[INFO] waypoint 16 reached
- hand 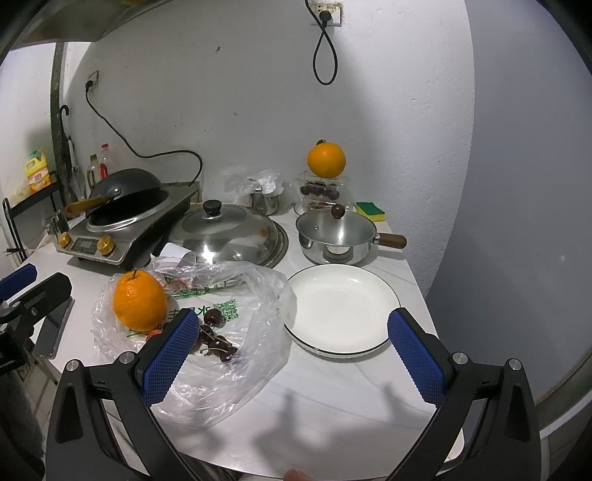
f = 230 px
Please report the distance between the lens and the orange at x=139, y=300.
About 25.8 centimeters.
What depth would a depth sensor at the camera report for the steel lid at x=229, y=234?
About 44.1 centimeters.
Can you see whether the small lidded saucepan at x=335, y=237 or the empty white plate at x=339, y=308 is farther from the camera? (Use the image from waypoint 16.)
The small lidded saucepan.
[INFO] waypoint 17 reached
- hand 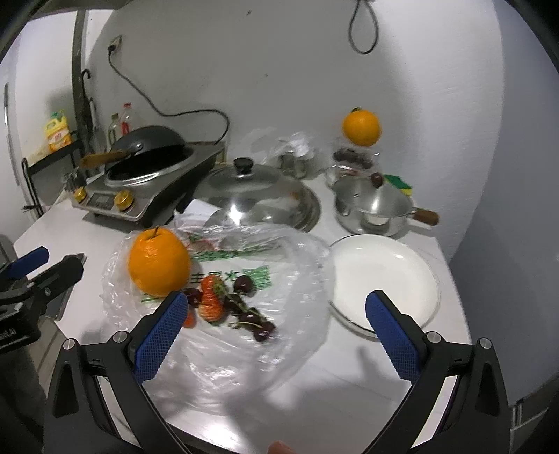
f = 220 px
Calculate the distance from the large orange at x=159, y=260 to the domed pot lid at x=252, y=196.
About 20.8 centimeters.
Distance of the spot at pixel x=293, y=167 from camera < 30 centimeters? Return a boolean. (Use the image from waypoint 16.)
False
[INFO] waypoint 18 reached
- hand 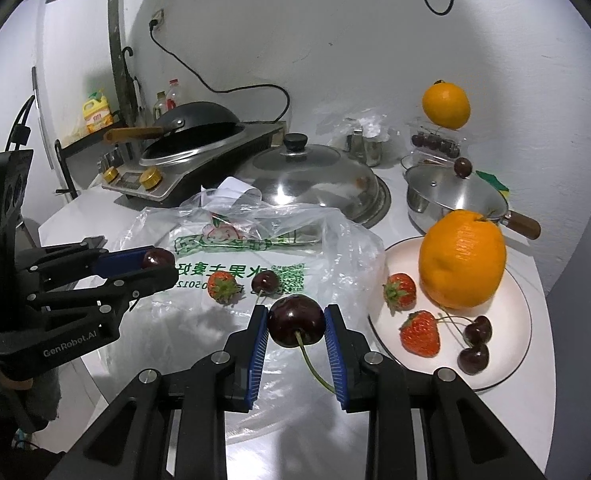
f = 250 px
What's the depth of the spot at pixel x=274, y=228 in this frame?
About 28.1 centimeters.
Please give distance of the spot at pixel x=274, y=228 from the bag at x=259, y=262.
About 4.8 centimeters.
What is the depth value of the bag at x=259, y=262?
About 29.7 centimeters.
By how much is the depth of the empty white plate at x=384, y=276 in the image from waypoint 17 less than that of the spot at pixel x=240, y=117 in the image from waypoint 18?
42.2 centimeters.
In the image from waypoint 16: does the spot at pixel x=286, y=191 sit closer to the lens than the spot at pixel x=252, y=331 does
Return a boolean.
False
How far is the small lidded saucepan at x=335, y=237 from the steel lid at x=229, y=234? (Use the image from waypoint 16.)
About 21.1 centimeters.
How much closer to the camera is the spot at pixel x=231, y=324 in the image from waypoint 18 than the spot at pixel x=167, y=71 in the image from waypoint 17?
33.4 centimeters.
